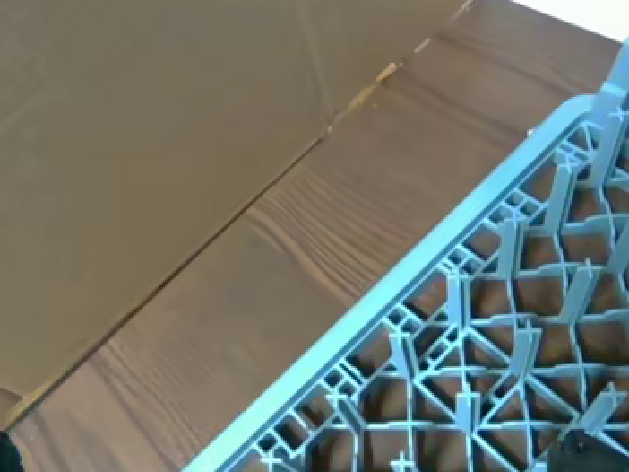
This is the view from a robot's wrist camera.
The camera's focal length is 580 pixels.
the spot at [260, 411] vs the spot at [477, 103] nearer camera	spot at [260, 411]
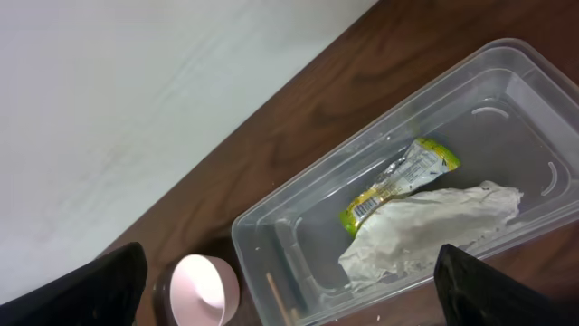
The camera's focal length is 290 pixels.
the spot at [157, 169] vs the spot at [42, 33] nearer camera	spot at [42, 33]
